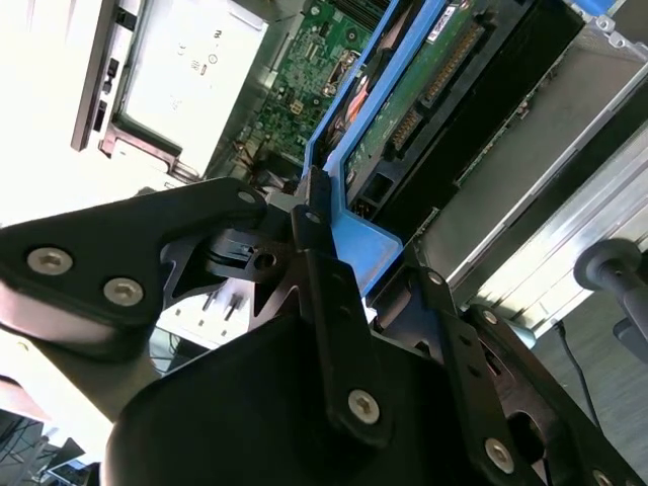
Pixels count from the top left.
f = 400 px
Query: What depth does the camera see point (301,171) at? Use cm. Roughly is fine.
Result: roughly 42 centimeters
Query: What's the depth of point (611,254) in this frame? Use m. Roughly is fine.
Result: roughly 0.52 meters
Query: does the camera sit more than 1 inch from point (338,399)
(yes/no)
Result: yes
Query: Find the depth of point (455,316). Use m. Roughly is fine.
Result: roughly 0.11 meters
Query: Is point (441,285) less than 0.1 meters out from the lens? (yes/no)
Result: no
